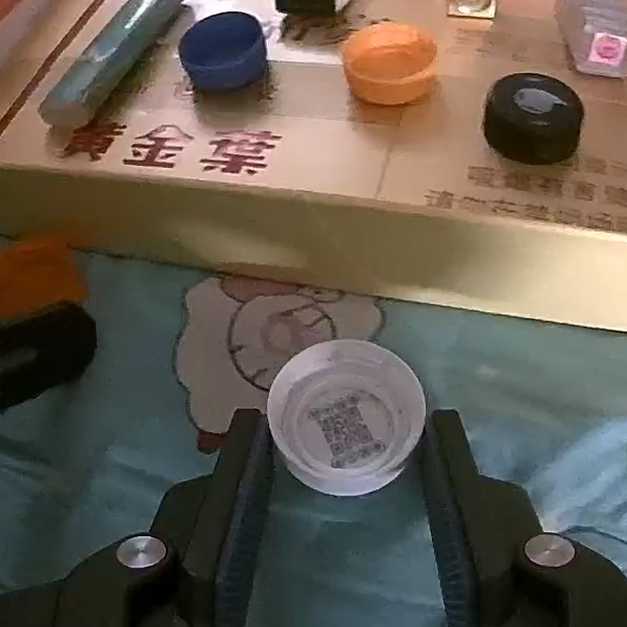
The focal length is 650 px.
> Camera distance of the white cap at pixel column 348, row 406? Measure in cm. A rough figure will do. Answer in a sentence.
The distance between the lens and the white cap at pixel column 348, row 406 is 13 centimetres.
> Tell me the width of the orange cap at pixel column 389, row 63 in the real world. Measure in cm. A rough figure will do. Answer in a sentence.
The real width of the orange cap at pixel column 389, row 63 is roughly 3 centimetres.
> When you look at this picture and think about how far things are from the camera, which would you say is nearer, the blue cap at pixel column 220, row 53 or the black cap at pixel column 533, row 114? Answer in a sentence.
Between the blue cap at pixel column 220, row 53 and the black cap at pixel column 533, row 114, the lens is nearest to the black cap.
